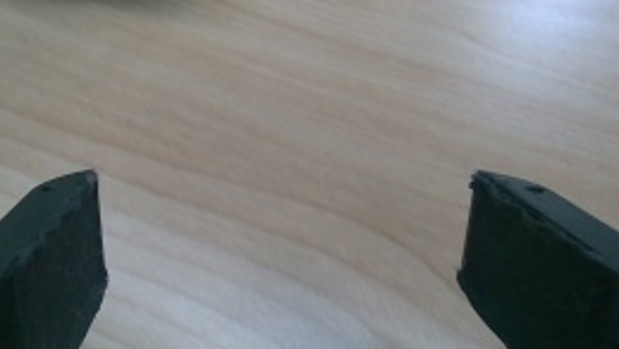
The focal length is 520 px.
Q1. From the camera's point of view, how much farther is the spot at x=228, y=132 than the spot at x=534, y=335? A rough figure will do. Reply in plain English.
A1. Roughly 89 millimetres.

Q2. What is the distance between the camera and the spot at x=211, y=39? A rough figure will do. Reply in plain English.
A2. Estimated at 204 millimetres.

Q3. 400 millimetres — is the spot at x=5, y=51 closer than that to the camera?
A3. yes

